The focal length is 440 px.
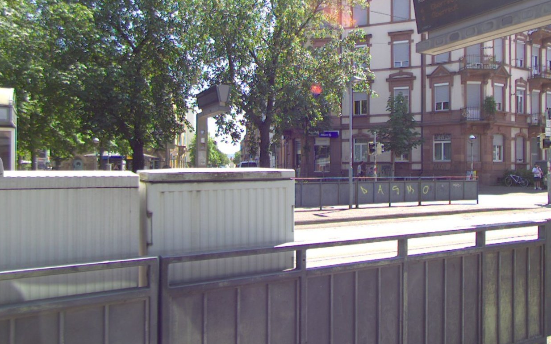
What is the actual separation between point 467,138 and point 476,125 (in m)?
1.17

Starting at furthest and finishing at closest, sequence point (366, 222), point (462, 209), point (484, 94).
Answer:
point (484, 94) → point (462, 209) → point (366, 222)

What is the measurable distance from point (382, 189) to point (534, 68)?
28839 mm

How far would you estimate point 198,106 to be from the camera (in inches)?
468

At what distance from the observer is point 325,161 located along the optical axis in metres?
45.5

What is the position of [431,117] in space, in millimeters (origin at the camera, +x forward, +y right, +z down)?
(33504, 12115, -4053)

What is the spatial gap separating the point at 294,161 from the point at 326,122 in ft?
41.0

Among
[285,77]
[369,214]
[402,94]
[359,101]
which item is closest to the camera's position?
[369,214]

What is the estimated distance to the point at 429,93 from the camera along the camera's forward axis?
3364cm

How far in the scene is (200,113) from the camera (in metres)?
12.0

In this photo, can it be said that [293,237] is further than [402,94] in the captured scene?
No

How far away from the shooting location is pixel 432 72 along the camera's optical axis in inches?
1310

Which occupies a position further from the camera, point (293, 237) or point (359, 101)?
point (359, 101)

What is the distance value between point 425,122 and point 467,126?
309 cm

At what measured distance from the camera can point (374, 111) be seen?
3567 centimetres

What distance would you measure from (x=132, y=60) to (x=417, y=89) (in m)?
23.1

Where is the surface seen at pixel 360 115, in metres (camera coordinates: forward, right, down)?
(36.18, 7.04, -4.52)

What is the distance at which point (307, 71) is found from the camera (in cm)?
2116

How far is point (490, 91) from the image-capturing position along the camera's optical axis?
32859 mm

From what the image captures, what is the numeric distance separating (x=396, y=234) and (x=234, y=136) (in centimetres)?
1539

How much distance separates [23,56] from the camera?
16.7 meters

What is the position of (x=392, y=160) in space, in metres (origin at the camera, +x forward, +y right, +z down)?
(35.18, 9.45, -0.91)

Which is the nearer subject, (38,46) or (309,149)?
(38,46)
